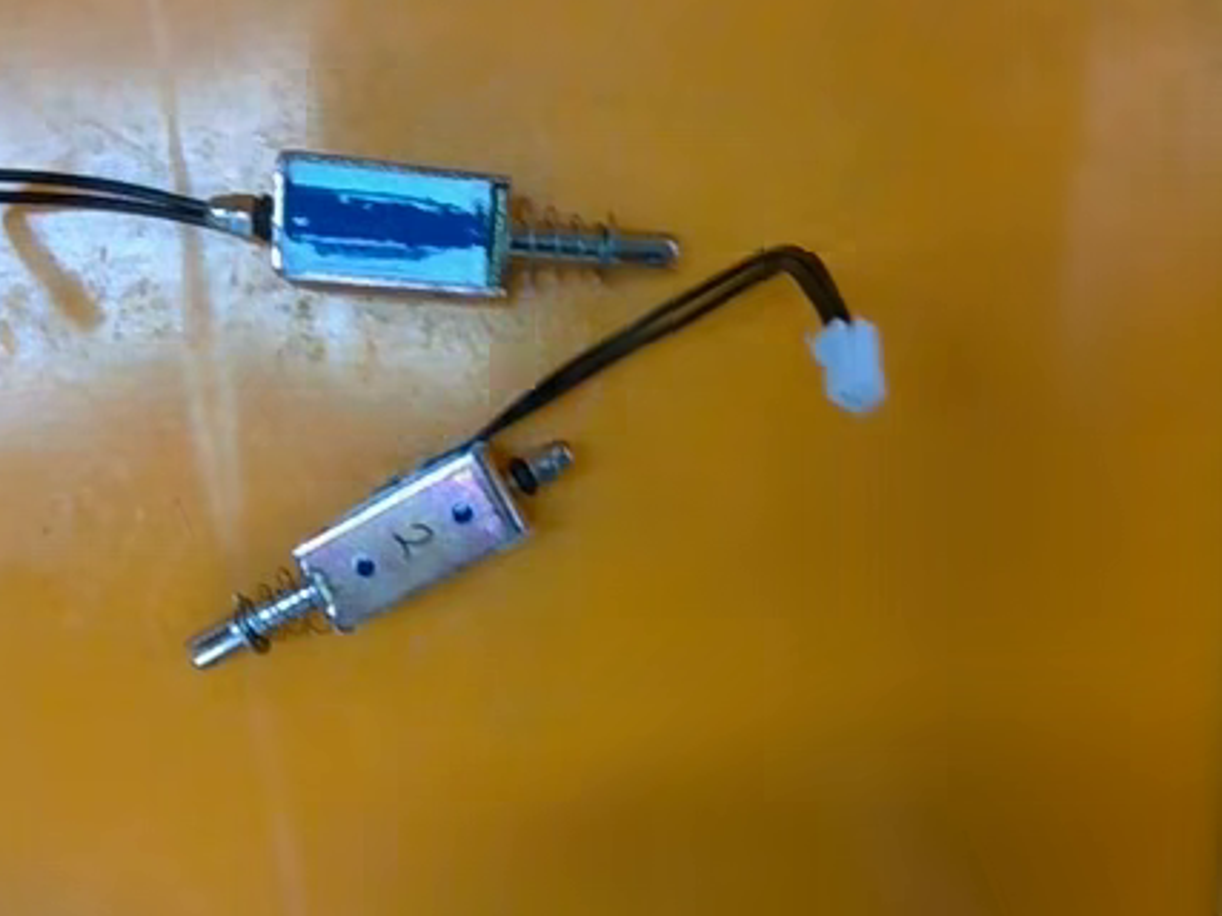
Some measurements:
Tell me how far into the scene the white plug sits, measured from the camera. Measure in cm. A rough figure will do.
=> It's about 16 centimeters away.
